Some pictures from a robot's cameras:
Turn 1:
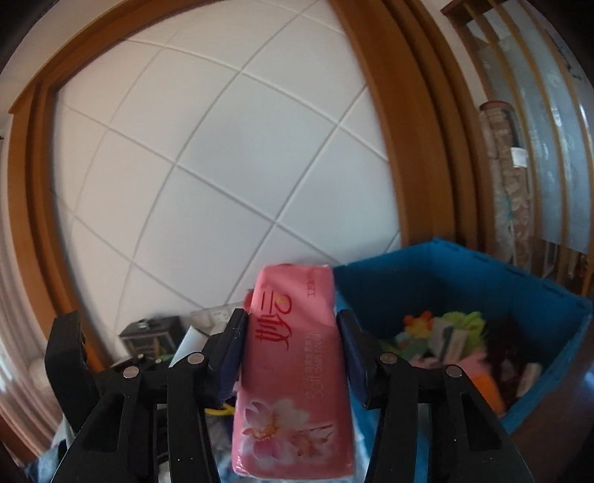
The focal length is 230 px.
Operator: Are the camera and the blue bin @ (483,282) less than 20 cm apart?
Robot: no
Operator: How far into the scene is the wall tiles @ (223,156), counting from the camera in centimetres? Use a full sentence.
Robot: The range from the camera to the wall tiles @ (223,156) is 68.3 cm.
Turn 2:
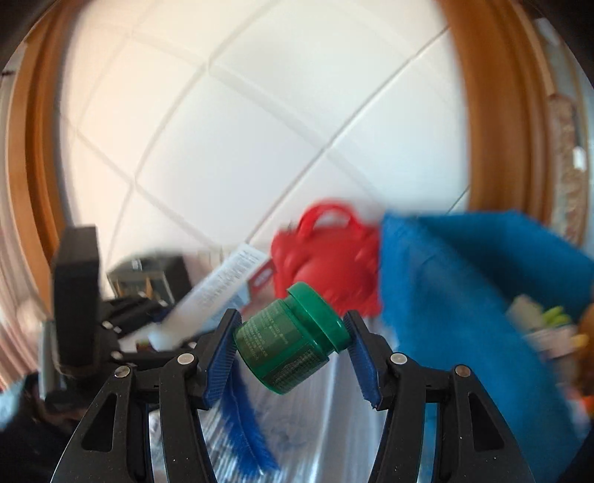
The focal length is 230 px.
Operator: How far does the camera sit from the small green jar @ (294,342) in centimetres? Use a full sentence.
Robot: Judging by eye, the small green jar @ (294,342) is 9.4 cm from the camera.
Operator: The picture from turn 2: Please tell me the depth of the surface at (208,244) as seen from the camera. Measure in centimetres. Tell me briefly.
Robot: The surface at (208,244) sits 62.0 cm from the camera.
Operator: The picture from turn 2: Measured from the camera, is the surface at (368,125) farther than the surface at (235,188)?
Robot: no
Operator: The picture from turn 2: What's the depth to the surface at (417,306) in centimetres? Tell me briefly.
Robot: The depth of the surface at (417,306) is 24.4 cm.
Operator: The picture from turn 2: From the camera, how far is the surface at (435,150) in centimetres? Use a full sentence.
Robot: The distance from the camera to the surface at (435,150) is 44.6 cm.
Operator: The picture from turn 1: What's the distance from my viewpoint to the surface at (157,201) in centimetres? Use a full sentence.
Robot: In camera coordinates, the surface at (157,201) has a depth of 68.5 cm.
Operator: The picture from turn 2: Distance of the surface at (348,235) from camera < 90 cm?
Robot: yes
